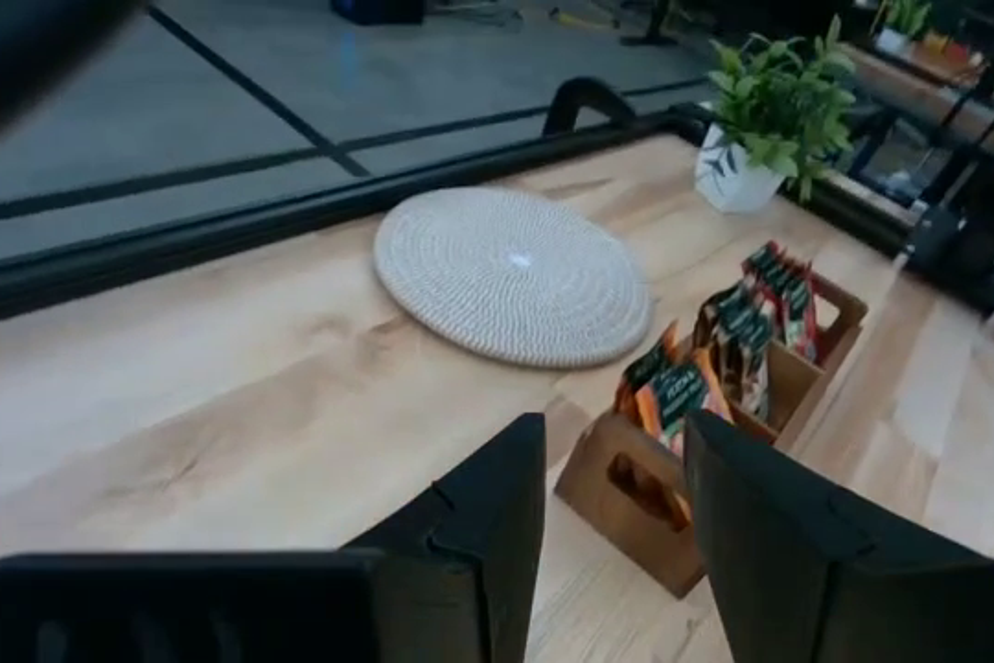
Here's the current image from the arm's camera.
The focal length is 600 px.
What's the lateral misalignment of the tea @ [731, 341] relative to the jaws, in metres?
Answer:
0.078 metres right to line up with the tea @ [731, 341].
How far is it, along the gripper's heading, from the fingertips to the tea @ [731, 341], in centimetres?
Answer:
Estimated 20.1 centimetres.
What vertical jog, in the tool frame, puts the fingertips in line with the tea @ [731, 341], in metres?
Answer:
The gripper's vertical error to the tea @ [731, 341], expressed in its own frame, is 0.055 metres down.
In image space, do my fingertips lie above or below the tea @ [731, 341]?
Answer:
The fingertips appear below the tea @ [731, 341] in the image.
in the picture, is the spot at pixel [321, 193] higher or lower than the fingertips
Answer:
The spot at pixel [321, 193] is higher in the picture.
